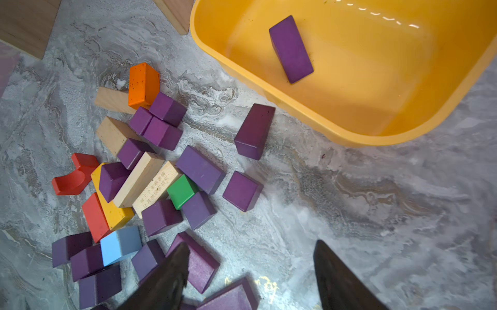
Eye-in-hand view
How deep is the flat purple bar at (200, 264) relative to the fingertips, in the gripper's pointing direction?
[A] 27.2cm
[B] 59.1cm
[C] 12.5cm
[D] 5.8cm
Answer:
D
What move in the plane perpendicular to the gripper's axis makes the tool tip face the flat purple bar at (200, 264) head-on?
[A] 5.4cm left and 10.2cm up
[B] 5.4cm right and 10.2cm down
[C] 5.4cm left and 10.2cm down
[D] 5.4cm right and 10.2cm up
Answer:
C
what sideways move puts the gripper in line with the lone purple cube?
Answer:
0.8cm left
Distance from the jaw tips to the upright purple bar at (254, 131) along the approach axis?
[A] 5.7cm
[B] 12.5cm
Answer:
B
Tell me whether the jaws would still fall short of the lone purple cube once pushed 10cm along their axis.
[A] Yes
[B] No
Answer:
B
